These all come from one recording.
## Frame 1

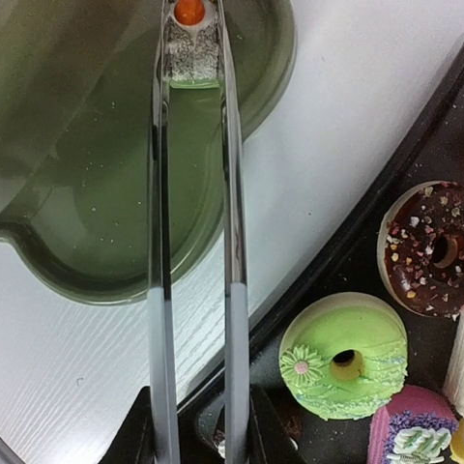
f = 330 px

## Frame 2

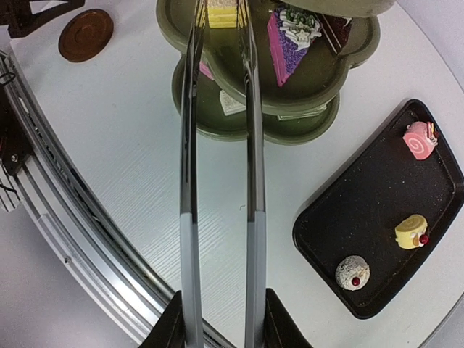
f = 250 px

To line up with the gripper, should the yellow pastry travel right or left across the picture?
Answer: left
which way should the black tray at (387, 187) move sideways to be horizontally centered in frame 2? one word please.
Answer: left
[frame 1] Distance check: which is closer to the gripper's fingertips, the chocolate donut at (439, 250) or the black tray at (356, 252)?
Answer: the black tray
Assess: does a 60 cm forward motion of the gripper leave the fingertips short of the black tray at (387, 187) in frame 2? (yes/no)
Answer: no
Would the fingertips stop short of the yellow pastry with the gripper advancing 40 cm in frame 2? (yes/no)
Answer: no
